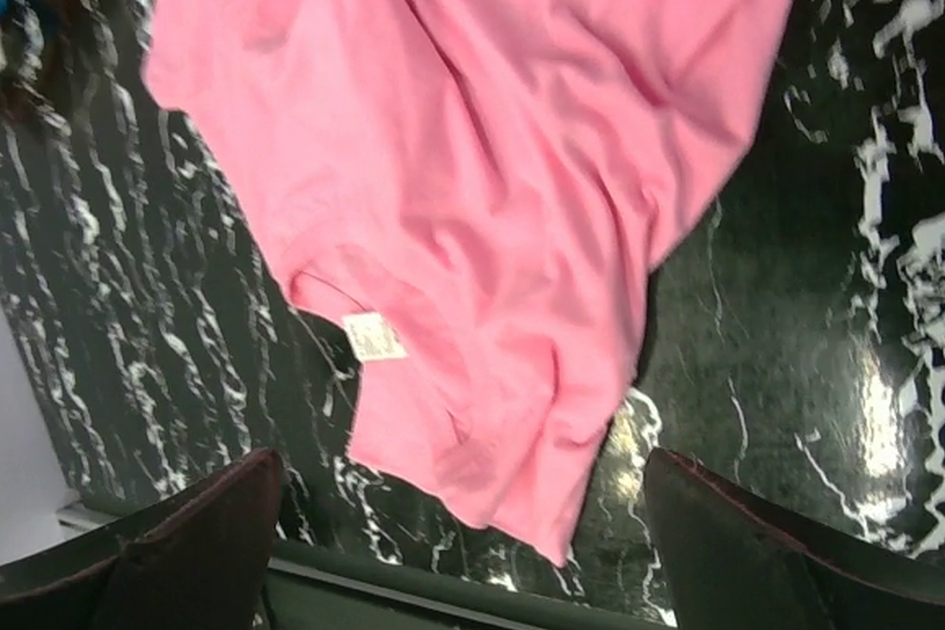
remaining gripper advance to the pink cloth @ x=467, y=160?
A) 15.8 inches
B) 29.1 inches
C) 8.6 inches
C
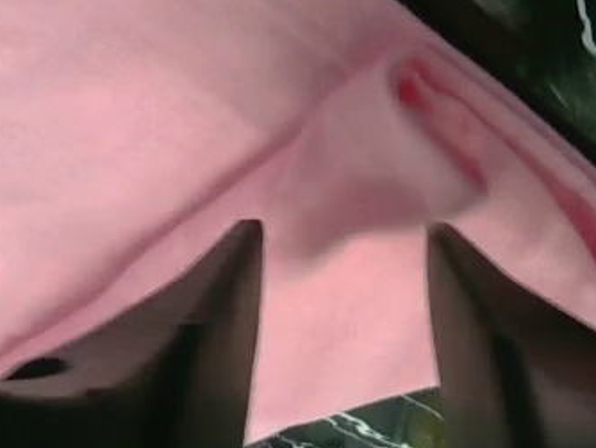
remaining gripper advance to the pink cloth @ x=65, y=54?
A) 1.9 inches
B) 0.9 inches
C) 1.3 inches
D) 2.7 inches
A
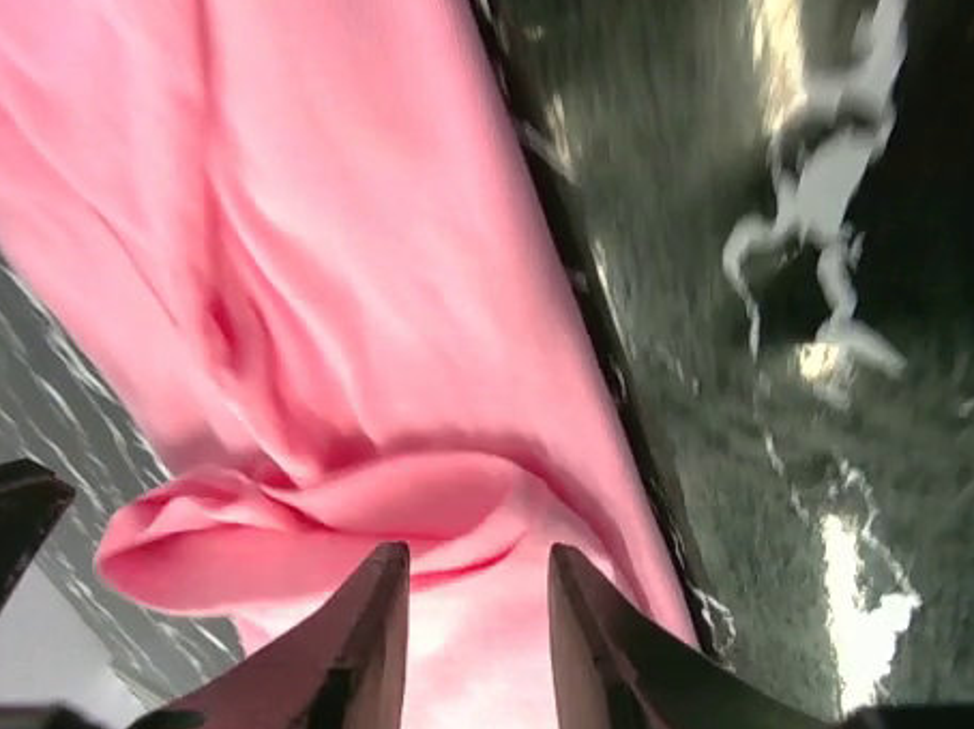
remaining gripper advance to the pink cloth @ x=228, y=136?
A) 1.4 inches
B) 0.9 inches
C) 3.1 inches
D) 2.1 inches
C
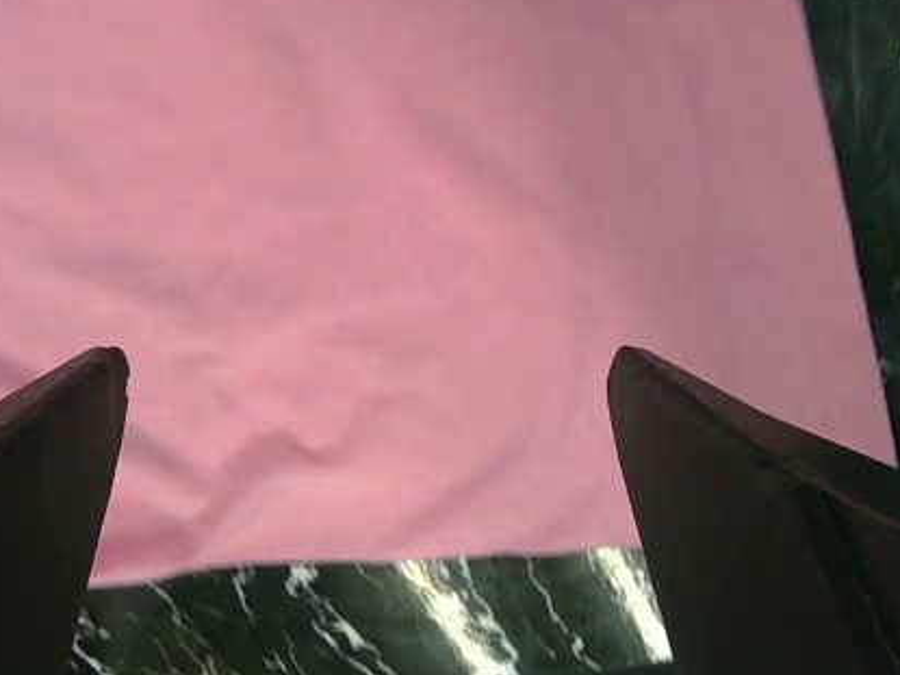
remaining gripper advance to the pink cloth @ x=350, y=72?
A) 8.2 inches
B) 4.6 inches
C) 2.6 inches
B
